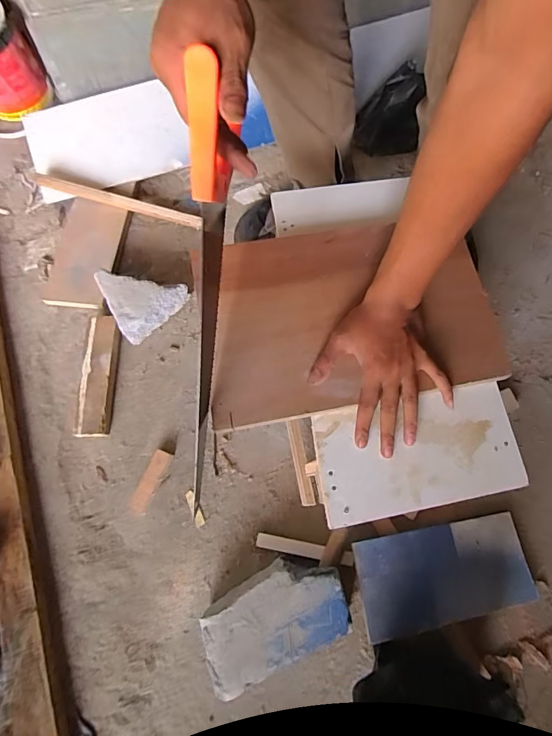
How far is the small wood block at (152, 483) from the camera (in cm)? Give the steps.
Endpoints: (166, 451), (135, 513)
True span ≈ 11.1 cm
Span in pixels = √((166 - 135)² + (513 - 451)²) = 69 px
Focal length ≈ 420 px
Distance = focal length × true span / span in pixels = 420 × 11.1 / 69 = 67.6 cm
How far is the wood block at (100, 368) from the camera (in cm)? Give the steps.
Endpoints: (105, 314), (91, 437)
True span ≈ 21.4 cm
Span in pixels = √((105 - 91)² + (437 - 314)²) = 124 px
Distance = focal length × true span / span in pixels = 420 × 21.4 / 124 = 72.5 cm
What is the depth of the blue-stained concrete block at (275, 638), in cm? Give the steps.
Endpoints: (204, 657), (340, 580)
True span ≈ 22.6 cm
Span in pixels = √((340 - 204)² + (657 - 580)²) = 156 px
Distance = focal length × true span / span in pixels = 420 × 22.6 / 156 = 60.8 cm
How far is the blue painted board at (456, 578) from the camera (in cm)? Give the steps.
Endpoints: (360, 594), (525, 558)
True span ≈ 26.0 cm
Span in pixels = √((525 - 360)² + (594 - 558)²) = 169 px
Distance = focal length × true span / span in pixels = 420 × 26.0 / 169 = 64.6 cm
